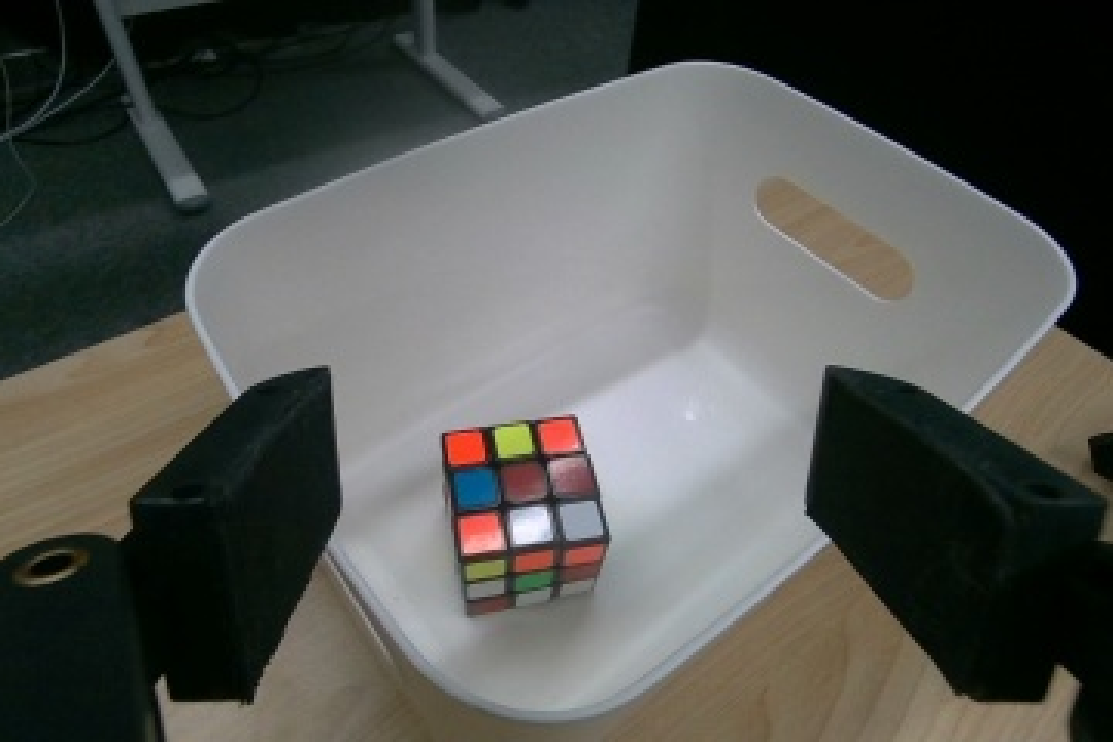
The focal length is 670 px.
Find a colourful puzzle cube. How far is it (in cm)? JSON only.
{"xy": [533, 536], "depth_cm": 24.3}
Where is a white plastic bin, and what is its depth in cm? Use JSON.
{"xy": [542, 270], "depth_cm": 32.9}
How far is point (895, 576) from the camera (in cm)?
8.1
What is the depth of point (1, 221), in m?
1.347
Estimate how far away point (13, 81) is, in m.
1.568
